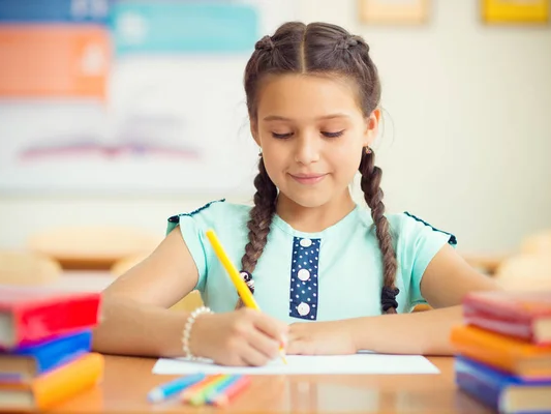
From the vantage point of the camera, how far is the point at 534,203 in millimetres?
3615

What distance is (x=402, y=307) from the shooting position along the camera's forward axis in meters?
1.43

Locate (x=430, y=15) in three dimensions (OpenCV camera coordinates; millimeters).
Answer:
(726, -898, 3594)

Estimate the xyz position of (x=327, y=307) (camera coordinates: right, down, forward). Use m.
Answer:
(0.09, 0.18, 1.39)

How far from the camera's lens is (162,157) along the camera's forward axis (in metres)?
3.68

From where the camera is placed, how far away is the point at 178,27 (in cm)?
364

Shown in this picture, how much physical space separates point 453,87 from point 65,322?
123 inches

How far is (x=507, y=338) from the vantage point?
716 millimetres

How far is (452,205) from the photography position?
362cm

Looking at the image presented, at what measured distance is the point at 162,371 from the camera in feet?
2.96

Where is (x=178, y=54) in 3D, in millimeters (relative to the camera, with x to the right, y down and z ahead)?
(-459, -720, 3636)

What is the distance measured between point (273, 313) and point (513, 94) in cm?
260

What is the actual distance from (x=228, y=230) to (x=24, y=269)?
4.73 ft

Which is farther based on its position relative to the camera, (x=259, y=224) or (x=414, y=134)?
(x=414, y=134)

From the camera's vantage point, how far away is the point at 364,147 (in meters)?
1.49

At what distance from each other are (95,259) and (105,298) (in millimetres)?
2237

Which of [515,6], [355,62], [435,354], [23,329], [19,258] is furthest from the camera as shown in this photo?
[515,6]

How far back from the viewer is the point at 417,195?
3.64 meters

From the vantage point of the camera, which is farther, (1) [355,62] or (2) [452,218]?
(2) [452,218]

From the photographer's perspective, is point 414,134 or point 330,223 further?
point 414,134

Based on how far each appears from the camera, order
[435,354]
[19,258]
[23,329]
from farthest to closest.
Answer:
[19,258], [435,354], [23,329]

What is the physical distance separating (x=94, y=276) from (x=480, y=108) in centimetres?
192

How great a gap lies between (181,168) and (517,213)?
5.27ft
